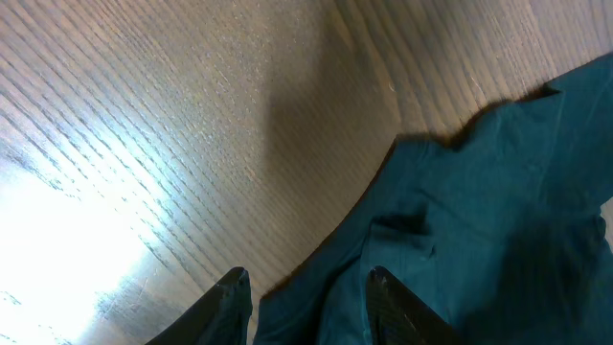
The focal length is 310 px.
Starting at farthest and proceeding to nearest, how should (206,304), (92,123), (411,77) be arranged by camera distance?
(411,77) → (92,123) → (206,304)

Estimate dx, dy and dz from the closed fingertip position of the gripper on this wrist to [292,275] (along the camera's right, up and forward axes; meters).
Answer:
(-0.011, -0.039, 0.125)

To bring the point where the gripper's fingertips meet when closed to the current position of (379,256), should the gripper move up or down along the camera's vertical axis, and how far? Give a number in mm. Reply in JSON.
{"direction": "down", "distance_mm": 26}

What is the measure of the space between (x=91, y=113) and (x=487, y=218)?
0.285 m

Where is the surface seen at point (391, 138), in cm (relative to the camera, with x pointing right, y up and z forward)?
(5.8, 2.5, 22.2)

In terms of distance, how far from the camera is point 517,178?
0.807ft

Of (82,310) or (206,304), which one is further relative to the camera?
(82,310)

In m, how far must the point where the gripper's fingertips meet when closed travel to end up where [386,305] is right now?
0.029

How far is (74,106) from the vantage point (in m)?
0.164

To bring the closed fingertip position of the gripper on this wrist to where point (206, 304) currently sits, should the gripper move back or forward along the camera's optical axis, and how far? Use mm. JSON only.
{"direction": "back", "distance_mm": 27}

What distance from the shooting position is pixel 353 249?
0.728ft

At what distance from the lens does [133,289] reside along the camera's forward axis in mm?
191

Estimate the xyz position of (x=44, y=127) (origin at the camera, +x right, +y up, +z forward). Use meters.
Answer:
(-0.139, 0.024, 0.162)

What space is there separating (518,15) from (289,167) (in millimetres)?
208

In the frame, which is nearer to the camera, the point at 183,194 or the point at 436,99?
the point at 183,194

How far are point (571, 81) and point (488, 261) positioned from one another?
16.3 cm

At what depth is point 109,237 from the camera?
0.181 m

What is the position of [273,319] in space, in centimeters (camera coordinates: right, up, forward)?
(-2.4, -10.0, 21.1)

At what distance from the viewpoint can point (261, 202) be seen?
0.204 meters

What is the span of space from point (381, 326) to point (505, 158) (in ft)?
0.702

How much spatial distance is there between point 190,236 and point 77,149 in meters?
0.078

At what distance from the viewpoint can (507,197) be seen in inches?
9.79

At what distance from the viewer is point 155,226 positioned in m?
0.188

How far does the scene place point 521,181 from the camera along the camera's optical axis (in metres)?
0.247

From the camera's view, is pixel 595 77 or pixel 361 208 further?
pixel 595 77

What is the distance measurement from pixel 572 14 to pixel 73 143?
365 millimetres

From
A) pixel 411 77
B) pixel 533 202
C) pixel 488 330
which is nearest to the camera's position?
pixel 411 77
